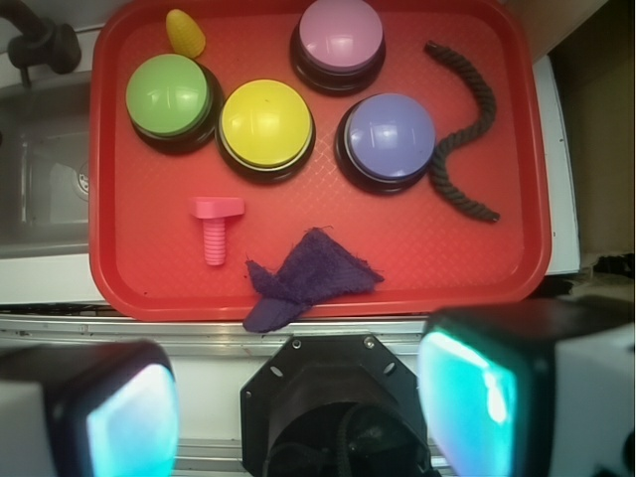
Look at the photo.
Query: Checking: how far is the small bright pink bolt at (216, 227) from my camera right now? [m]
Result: It's roughly 0.278m from the lens.
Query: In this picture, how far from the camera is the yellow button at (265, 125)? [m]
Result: Close to 0.264m.
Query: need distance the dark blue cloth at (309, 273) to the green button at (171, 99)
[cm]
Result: It's about 18.6cm.
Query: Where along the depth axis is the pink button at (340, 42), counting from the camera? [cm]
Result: Somewhere near 27.4cm.
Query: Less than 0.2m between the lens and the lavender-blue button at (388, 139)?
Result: no
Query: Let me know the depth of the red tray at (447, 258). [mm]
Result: Depth: 296mm.
